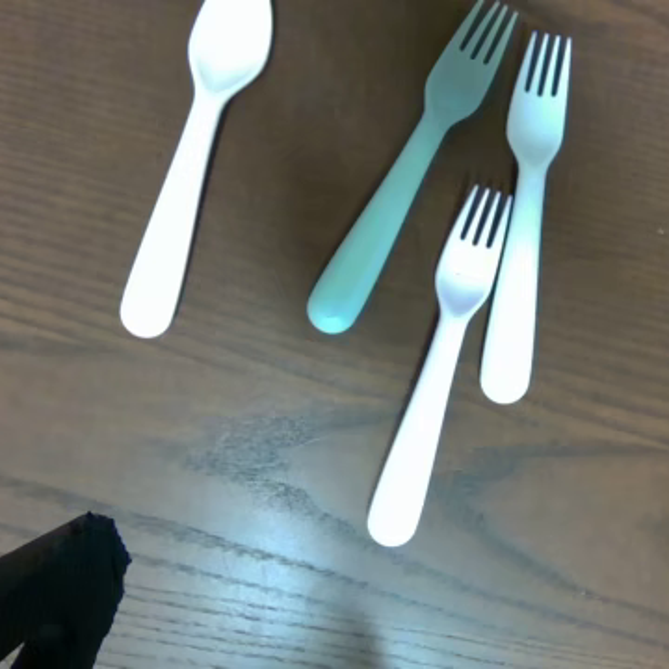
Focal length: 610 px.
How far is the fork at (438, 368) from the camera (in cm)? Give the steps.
Actual size ≈ 16.4 cm
Edges: (388, 546), (489, 190)
Size in pixels = √((489 − 388)² + (546 − 190)²) = 370 px
Distance from the camera = focal length × actual size / size in pixels = 610 × 16.4 / 370 = 27.0 cm
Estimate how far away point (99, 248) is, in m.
0.260
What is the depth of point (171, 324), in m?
0.262
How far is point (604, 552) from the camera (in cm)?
27.6
